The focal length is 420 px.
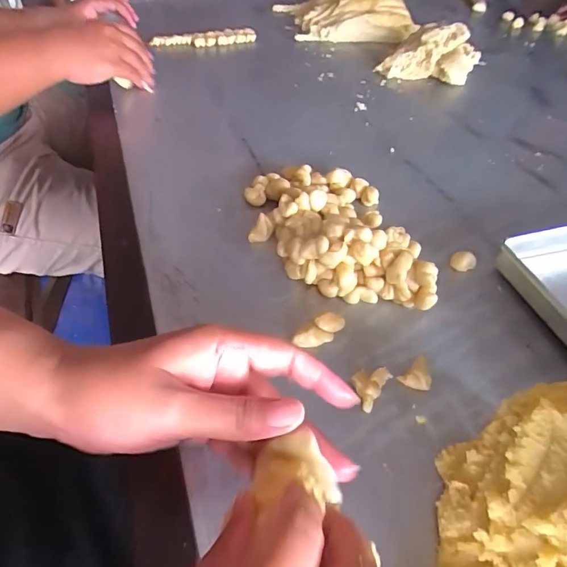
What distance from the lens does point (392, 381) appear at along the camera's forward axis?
319mm

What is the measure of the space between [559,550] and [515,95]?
0.745 metres

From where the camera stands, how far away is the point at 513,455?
219mm

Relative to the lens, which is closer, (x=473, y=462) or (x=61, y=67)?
(x=473, y=462)

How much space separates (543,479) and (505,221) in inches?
12.00

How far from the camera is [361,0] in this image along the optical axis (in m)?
0.829

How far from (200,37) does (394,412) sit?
77.2 cm

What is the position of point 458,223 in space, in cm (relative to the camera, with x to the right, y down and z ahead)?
(18.8, -6.4, 45.1)

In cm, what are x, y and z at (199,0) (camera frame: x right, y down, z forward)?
(-21.2, -71.3, 105.7)

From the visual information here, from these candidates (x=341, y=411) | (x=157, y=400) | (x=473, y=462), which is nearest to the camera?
(x=157, y=400)

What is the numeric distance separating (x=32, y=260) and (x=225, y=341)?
61.2 cm

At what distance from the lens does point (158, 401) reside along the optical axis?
0.654 ft

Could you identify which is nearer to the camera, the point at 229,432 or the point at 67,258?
the point at 229,432

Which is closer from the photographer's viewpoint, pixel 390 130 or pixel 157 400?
pixel 157 400

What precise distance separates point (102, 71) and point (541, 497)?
0.647 m

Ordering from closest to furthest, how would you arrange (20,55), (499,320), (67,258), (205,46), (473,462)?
(473,462) < (499,320) < (20,55) < (67,258) < (205,46)

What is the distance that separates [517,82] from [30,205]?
2.771 feet

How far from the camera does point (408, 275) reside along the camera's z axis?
1.174 ft

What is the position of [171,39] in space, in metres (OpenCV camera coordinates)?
(-0.212, -0.461, 0.794)

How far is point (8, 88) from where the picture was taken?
0.511 meters

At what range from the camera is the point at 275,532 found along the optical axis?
155 mm

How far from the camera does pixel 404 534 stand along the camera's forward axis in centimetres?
25.5

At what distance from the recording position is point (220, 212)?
454 mm
